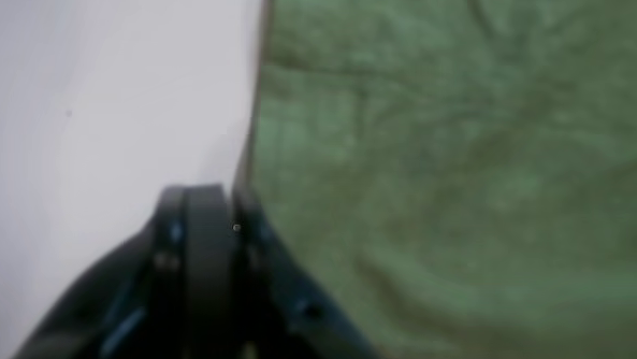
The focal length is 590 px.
**Question:** Estimate how far from the lens point (317, 263) is. [meters] Return JSON.
**Answer:** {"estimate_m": 0.210}

**Question:** Estimate how far from the lens the olive-green cotton t-shirt at (579, 128) is. [meters] Return JSON.
**Answer:** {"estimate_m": 0.250}

**Question:** Estimate how far from the lens point (329, 26) is. [meters] Return JSON.
**Answer:** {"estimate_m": 0.242}

**Question:** Estimate how far from the lens point (537, 242) is. [meters] Return JSON.
**Answer:** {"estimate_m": 0.231}

**Question:** Estimate how far from the lens point (459, 114) is. [meters] Return JSON.
**Answer:** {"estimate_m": 0.241}

**Question:** Estimate how far from the lens point (225, 248) is. [meters] Return JSON.
**Answer:** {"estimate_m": 0.100}

**Question:** distance from camera to point (323, 278) (meters)? Return JSON.
**Answer:** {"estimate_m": 0.209}

**Question:** Checking: how far is point (503, 239) from my camera right now (meters)? Return JSON.
**Answer:** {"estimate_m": 0.228}

